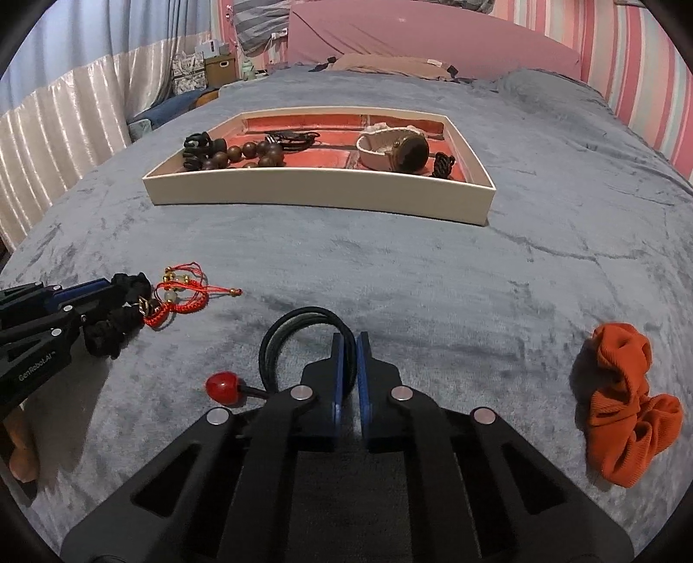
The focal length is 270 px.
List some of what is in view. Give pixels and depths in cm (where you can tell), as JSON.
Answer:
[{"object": "black hair tie", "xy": [277, 342]}, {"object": "jewelry tray", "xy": [320, 197], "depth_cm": 20.1}, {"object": "orange scrunchie", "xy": [623, 411]}]

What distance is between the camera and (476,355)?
12.1 cm

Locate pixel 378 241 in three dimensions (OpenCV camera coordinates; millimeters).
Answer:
(21, -23, 179)

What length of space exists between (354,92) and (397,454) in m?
0.751

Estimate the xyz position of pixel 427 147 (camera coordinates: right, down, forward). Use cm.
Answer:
(7.9, -12.5, 23.2)

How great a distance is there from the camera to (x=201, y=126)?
44.9 cm

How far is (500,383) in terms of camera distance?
0.360ft

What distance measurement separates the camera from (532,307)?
0.140 m

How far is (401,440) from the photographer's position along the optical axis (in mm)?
61

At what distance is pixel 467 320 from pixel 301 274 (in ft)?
0.327

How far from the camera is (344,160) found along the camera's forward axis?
0.898ft

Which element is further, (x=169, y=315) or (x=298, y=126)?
(x=298, y=126)

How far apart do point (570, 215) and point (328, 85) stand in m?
0.790

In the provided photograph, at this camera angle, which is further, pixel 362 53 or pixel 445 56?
pixel 362 53

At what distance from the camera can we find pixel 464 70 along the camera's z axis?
1155 millimetres

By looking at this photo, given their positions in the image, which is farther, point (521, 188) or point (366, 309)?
point (521, 188)

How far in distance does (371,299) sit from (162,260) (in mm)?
158

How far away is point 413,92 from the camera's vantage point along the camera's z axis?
617 mm
